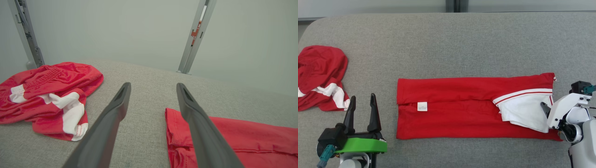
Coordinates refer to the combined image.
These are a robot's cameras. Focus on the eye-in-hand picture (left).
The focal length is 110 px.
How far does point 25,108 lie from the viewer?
0.181 m

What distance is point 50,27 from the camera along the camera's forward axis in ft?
2.213

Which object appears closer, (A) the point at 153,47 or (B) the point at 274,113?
(B) the point at 274,113

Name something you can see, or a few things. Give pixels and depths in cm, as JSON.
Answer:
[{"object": "small red tag", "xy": [195, 33], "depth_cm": 63.6}]

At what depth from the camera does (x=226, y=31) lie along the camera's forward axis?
61.0 cm

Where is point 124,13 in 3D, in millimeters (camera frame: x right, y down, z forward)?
(-130, -362, 610)

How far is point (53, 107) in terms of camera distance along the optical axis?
0.175 m

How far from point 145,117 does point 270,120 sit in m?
0.320

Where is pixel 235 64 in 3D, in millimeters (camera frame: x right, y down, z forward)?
(543, -97, 700)

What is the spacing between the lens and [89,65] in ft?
1.023

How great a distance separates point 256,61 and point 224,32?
0.978 ft

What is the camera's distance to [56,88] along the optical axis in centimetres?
20.9

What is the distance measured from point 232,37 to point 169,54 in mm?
358

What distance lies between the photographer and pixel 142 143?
184 millimetres

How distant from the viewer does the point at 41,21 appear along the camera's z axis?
2.151 feet

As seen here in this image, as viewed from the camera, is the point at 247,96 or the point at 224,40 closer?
the point at 247,96

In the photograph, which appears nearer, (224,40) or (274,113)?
(274,113)

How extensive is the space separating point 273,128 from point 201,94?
0.528 ft
